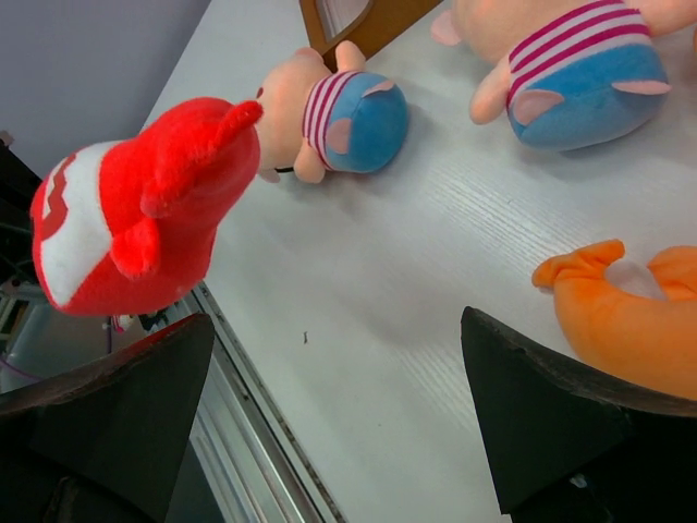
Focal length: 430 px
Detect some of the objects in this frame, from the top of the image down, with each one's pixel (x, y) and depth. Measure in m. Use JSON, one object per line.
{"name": "brown wooden frame", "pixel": [380, 22], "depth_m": 0.419}
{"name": "pig plush toy", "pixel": [566, 74], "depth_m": 0.254}
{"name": "pig plush toy", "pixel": [315, 121], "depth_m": 0.377}
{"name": "orange plush toy", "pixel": [648, 342], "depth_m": 0.213}

